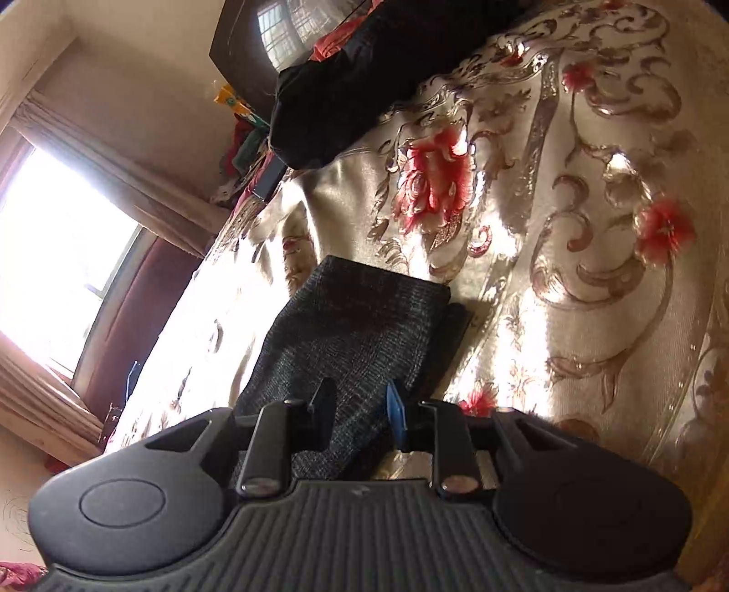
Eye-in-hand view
In the comparison between the spot at pixel [129, 240] and the spot at pixel [341, 200], the closer to the camera is the spot at pixel [341, 200].
Of the spot at pixel [532, 191] and the spot at pixel [290, 92], the camera is farther from the spot at pixel [290, 92].
Out of the spot at pixel [531, 441] and the spot at pixel [383, 567], closest to the camera is the spot at pixel [383, 567].
By my estimate, the spot at pixel [538, 426] is 3 inches from the camera.
